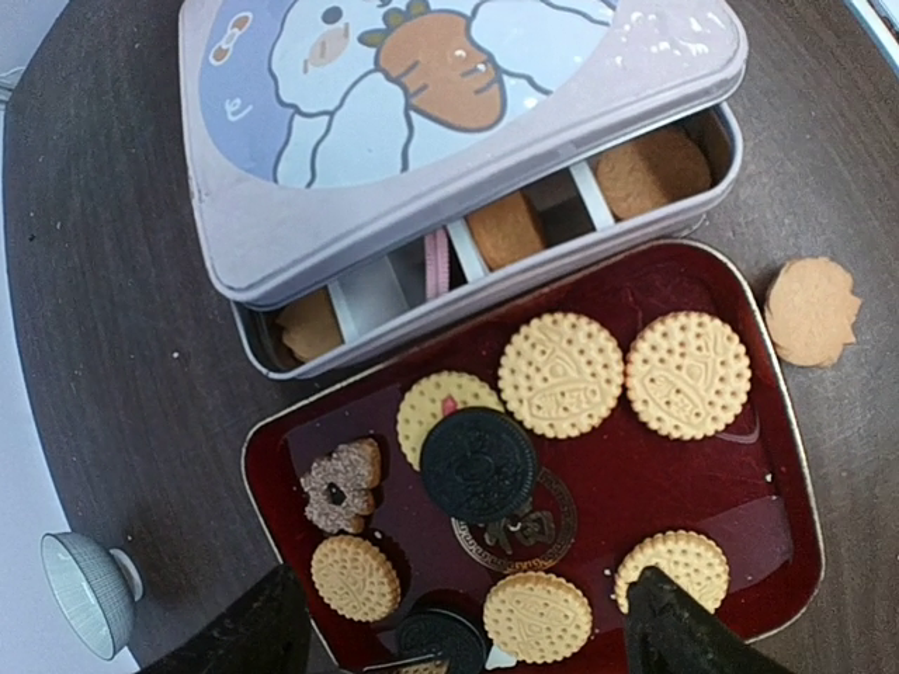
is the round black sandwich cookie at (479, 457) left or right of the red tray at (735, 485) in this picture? left
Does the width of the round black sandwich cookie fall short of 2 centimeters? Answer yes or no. no
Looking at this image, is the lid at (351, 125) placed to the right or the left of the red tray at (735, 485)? left
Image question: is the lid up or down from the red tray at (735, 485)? up
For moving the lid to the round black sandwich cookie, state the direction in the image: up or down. down
